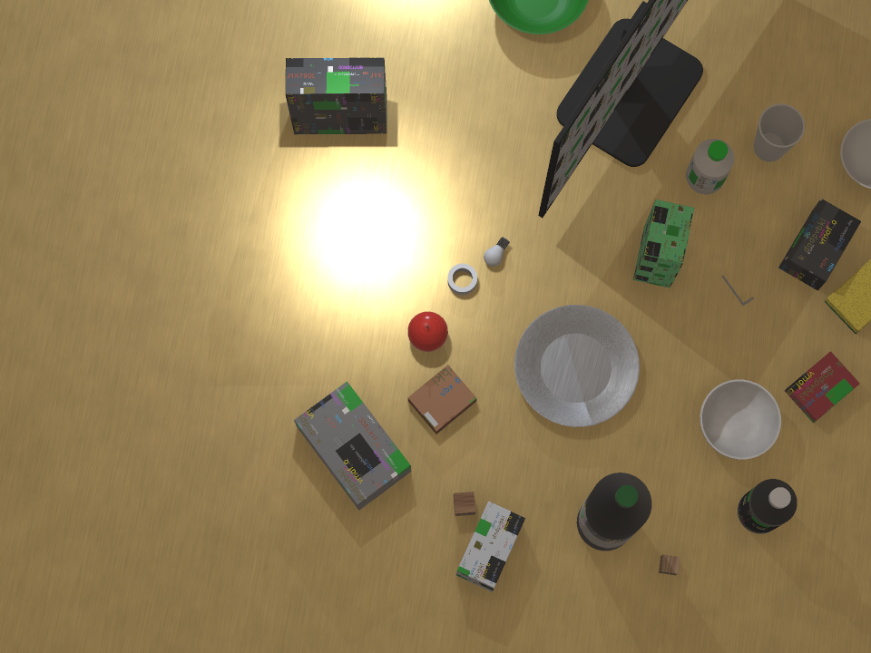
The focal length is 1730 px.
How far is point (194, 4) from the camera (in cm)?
289.3
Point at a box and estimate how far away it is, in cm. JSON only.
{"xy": [819, 244], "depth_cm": 273.6}
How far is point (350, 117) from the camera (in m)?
2.764
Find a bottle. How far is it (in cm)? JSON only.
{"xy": [767, 506], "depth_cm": 256.3}
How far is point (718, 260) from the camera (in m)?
2.794
